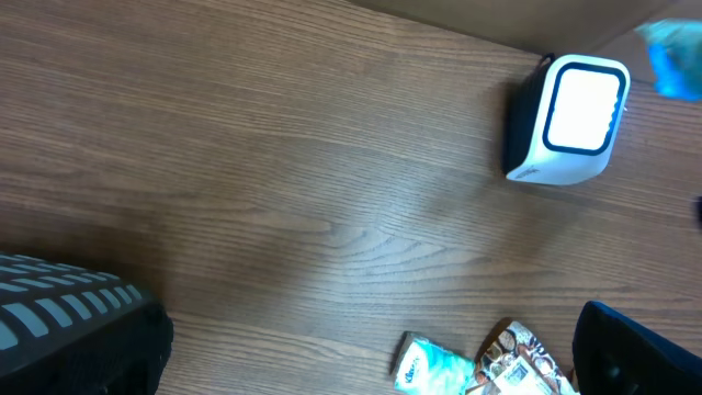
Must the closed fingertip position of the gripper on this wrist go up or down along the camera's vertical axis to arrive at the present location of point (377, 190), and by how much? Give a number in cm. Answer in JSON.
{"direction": "up", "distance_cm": 4.3}

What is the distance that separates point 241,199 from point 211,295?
0.346 ft

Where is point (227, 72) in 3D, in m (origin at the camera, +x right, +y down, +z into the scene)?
(-0.139, -0.139, 0.393)

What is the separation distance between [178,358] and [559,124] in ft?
1.487

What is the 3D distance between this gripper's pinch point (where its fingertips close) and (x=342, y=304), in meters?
0.300

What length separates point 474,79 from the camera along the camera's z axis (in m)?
0.423

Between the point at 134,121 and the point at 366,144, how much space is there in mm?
252

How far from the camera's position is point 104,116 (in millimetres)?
376

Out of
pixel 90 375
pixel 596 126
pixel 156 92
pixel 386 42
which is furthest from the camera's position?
pixel 386 42

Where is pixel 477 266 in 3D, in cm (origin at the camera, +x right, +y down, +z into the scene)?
(14.1, 7.7, 40.3)

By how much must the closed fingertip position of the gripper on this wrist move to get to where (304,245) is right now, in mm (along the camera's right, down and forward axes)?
(-51, 17, 290)

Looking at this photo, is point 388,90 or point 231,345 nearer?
point 231,345

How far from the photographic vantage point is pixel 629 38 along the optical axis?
384mm

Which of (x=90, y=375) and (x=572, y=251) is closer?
(x=90, y=375)

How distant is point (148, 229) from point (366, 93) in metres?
0.278

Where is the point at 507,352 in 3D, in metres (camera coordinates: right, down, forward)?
(0.164, 0.164, 0.375)

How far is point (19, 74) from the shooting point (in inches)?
14.62

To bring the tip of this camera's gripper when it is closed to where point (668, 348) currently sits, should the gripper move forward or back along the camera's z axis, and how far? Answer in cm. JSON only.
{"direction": "back", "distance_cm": 3.8}

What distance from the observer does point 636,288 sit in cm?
42.1

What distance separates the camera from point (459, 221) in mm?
406

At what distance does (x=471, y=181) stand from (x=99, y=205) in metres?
0.404

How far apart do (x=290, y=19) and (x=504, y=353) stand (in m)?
0.439

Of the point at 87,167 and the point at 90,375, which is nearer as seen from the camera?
the point at 90,375

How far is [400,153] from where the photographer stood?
40.6 cm

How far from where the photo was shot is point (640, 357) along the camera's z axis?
0.059 meters

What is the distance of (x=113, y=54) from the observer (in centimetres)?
38.3

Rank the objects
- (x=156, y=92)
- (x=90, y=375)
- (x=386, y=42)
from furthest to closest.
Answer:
(x=386, y=42)
(x=156, y=92)
(x=90, y=375)
